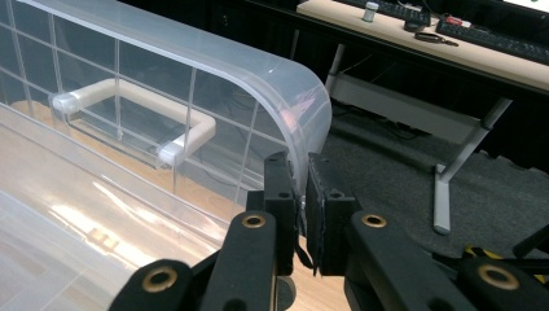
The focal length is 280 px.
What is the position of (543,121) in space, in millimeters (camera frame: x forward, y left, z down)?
(1578, -1518, -194)

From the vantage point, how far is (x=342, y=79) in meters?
1.498

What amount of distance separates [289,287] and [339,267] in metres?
0.281

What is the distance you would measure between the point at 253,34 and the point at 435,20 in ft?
3.317

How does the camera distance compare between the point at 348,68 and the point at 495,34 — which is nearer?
the point at 495,34

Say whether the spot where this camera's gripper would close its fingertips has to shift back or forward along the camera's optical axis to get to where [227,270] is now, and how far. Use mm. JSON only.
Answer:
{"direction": "back", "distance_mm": 58}

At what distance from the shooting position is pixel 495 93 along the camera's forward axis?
77.7 centimetres

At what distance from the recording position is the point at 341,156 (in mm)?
1601

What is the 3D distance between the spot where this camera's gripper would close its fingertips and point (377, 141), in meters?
1.767

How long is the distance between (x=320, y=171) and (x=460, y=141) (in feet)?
5.358

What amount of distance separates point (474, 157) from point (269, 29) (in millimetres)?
1567

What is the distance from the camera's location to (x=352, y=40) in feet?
2.820

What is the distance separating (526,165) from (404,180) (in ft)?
3.007

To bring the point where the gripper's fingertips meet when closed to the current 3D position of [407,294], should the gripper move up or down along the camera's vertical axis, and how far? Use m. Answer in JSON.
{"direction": "down", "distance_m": 0.018}

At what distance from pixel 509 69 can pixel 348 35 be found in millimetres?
492

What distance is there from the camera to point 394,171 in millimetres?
1566

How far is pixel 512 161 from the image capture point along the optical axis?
178.5cm

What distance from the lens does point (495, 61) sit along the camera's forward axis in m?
0.878

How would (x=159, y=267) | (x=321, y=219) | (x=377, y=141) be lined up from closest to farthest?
(x=159, y=267) < (x=321, y=219) < (x=377, y=141)

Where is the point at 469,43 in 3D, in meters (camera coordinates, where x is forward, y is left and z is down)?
(0.987, -0.691, -0.397)

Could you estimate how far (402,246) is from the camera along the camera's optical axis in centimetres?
6.1

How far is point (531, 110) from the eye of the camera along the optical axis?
157.7 centimetres

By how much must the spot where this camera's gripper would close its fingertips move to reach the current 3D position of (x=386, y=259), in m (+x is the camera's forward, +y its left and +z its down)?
(-0.055, -0.014, 0.015)

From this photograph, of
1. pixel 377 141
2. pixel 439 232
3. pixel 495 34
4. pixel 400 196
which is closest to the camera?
pixel 495 34

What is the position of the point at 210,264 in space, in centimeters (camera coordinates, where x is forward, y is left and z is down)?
(6.7, 1.5, 2.6)

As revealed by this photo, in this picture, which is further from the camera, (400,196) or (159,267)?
(400,196)

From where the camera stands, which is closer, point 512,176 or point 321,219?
point 321,219
